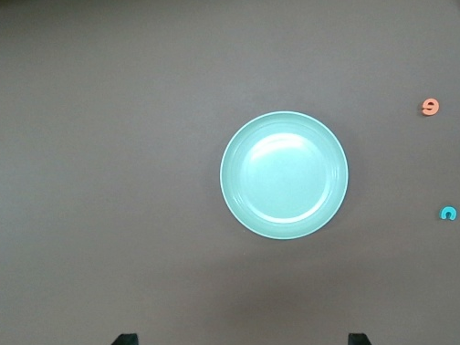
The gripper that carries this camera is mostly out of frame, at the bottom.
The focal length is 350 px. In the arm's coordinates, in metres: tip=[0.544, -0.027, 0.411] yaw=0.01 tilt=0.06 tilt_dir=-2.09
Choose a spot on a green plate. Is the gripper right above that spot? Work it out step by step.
Green plate: at (284, 174)
Where the gripper would land: (268, 210)
Gap right in the image ≈ 0.027 m
Gap up in the image ≈ 0.057 m
Image right, in the arm's axes = (cos(yaw), sin(yaw)) = (cos(0.01), sin(0.01)) = (1.000, 0.010)
Image up, in the arm's axes = (-sin(yaw), cos(yaw)) = (-0.010, 1.000)
Move = gap right × image right + gap up × image up = 0.027 × (1.000, 0.010) + 0.057 × (-0.010, 1.000) = (0.026, 0.057) m
Target = tip + move = (0.544, -0.027) + (0.026, 0.057) = (0.570, 0.030) m
Length of the move = √(0.026² + 0.057²) = 0.063 m
Lined up (within 0.02 m)? 0.063 ≥ 0.02, so no
